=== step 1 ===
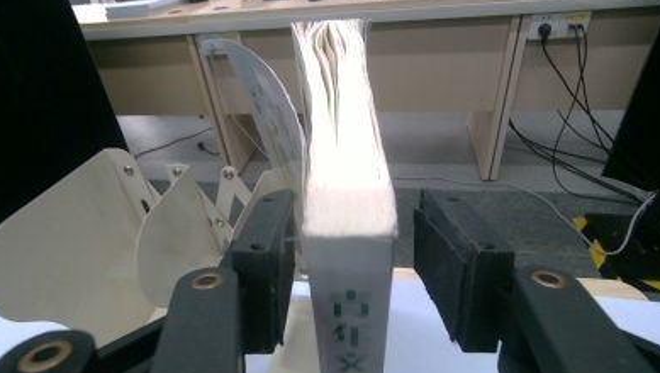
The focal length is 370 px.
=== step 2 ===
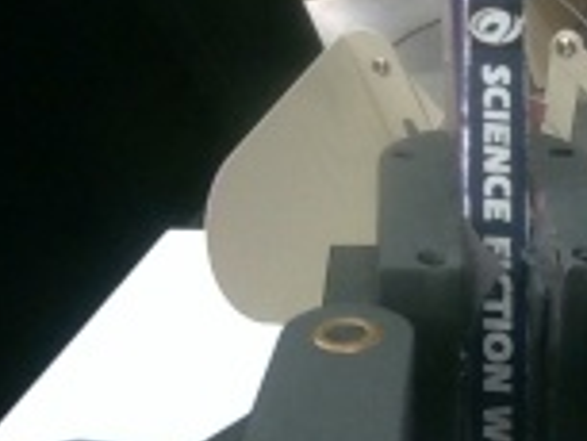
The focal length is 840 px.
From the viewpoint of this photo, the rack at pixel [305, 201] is 0.38 m away.
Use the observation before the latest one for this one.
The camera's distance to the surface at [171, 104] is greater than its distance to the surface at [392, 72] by 0.23 m.
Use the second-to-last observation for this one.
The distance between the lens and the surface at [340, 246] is 0.07 m.
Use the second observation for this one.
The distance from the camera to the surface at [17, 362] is 1.47 m.
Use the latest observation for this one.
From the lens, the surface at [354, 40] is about 0.39 m away.
